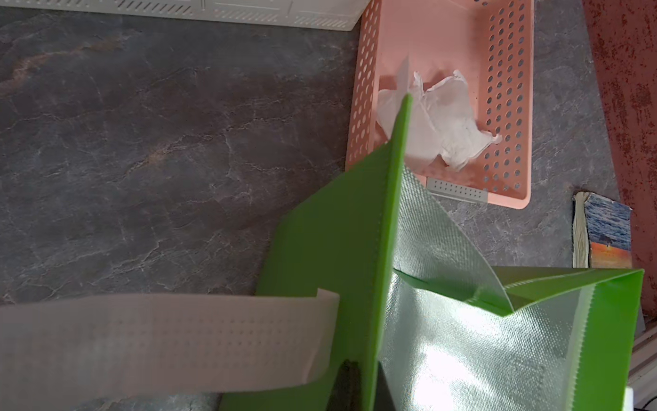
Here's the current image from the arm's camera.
the spot at (286, 167) distance from lens	34.1 cm
sensor-to-spot at (330, 137) distance	36.0 cm
distance from camera to the spot at (525, 36)	37.2 cm
the spot at (372, 324) depth estimate	8.9 cm
estimated depth of the spot at (37, 110)	28.1 cm
the spot at (488, 5) distance from lens	42.8 cm
distance from camera to the spot at (27, 22)	28.4 cm
3D dist the spot at (525, 36) to the spot at (37, 110)	51.0 cm
